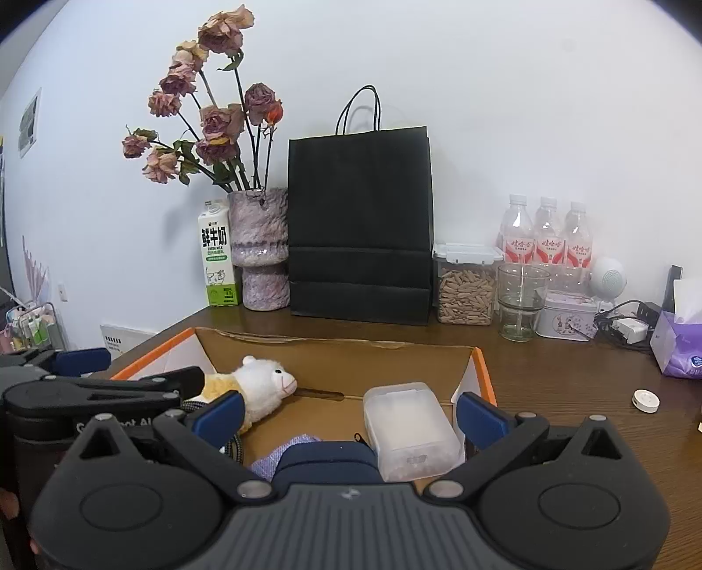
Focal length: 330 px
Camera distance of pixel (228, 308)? 67.1 cm
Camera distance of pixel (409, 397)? 27.8 cm
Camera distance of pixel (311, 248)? 56.8 cm
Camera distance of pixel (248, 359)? 34.0 cm
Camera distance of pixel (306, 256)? 57.4 cm
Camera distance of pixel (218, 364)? 38.0 cm
